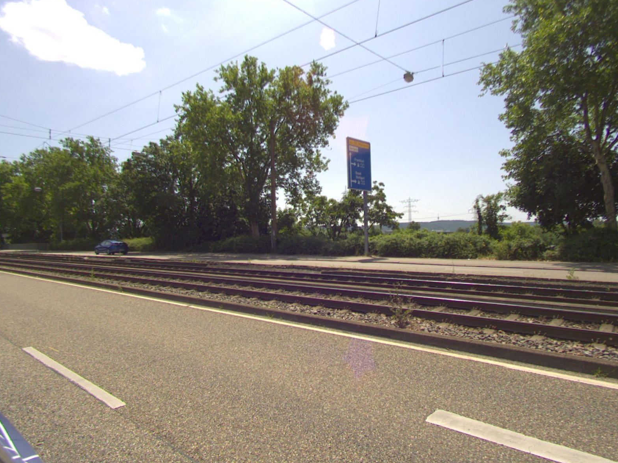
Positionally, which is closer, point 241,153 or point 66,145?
point 241,153

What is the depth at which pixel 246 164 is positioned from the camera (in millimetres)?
33425

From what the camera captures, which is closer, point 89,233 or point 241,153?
point 241,153

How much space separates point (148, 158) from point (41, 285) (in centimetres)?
2929

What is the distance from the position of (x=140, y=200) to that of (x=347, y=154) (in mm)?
24432

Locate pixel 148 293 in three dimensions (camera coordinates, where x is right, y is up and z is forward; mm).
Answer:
(-4414, -1659, 10812)

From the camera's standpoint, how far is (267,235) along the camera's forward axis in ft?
132

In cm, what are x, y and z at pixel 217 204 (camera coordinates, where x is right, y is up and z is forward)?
(-883, 249, 3765)

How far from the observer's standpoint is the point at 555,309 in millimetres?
7222

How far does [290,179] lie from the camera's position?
124 feet

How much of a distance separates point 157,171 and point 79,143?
30.4 metres

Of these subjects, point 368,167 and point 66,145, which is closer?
point 368,167

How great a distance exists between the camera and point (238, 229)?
44.7 metres

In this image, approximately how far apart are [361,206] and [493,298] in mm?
27862

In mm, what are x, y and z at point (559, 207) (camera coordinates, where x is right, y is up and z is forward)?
(14157, 1293, 22113)

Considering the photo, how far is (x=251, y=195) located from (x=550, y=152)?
22220mm

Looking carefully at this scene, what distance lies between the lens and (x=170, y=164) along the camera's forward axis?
41611 mm

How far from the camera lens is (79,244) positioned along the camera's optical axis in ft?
198

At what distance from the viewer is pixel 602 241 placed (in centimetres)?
1909

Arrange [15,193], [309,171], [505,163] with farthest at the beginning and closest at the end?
[15,193]
[309,171]
[505,163]

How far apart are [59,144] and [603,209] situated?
223ft

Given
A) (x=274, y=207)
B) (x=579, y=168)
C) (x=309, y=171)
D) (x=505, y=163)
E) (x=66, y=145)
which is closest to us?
(x=579, y=168)

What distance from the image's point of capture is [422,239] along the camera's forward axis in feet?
84.2
